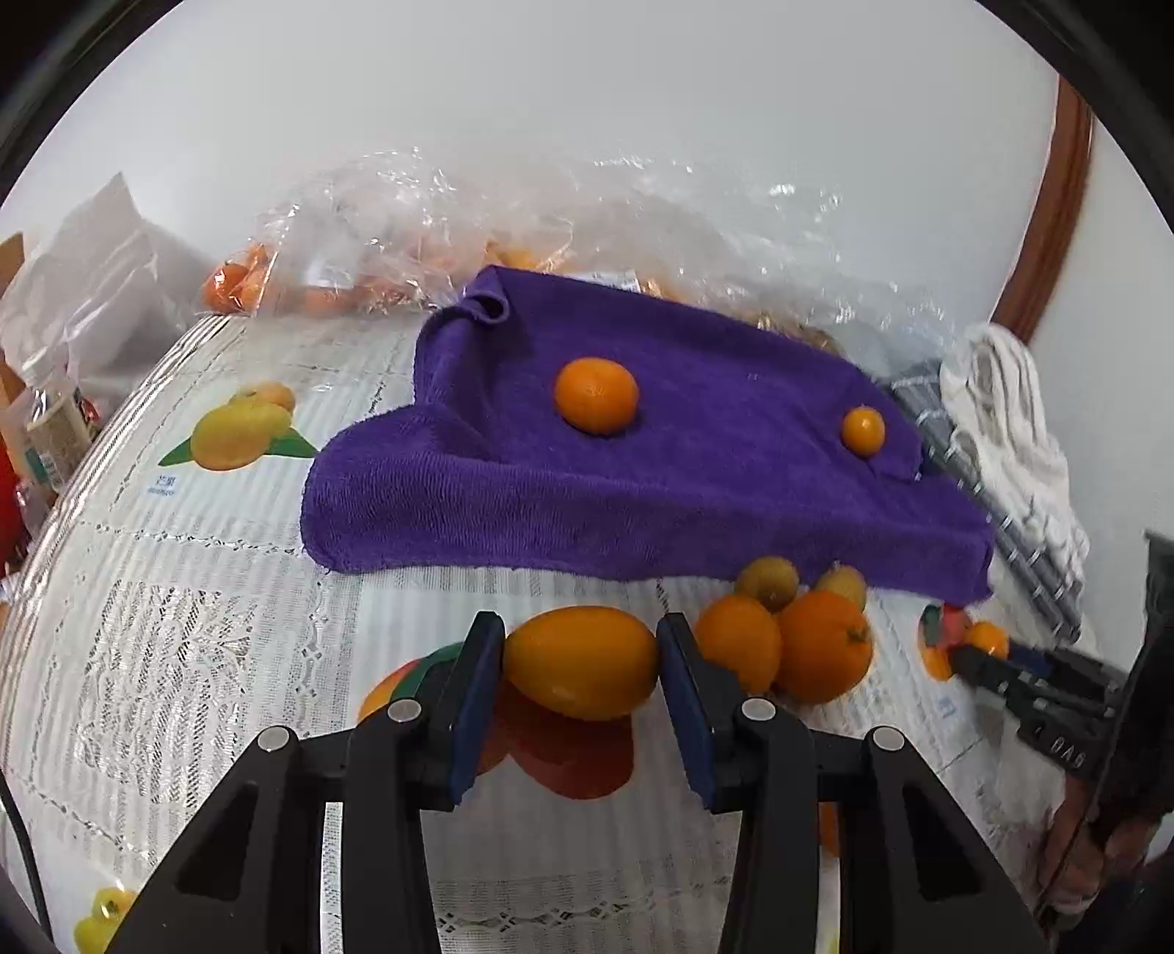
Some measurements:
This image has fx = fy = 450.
Question: If you rotated this photo by 180 degrees, would the oval orange fruit at (596,392) be the higher of the two, compared with the oval orange-yellow fruit at (577,660)?
Answer: No.

Question: In the OpenGL convention, where the camera looks down the negative z axis, which object has a z value nearer to zero, the oval orange-yellow fruit at (577,660) or the oval orange fruit at (596,392)?
Answer: The oval orange-yellow fruit.

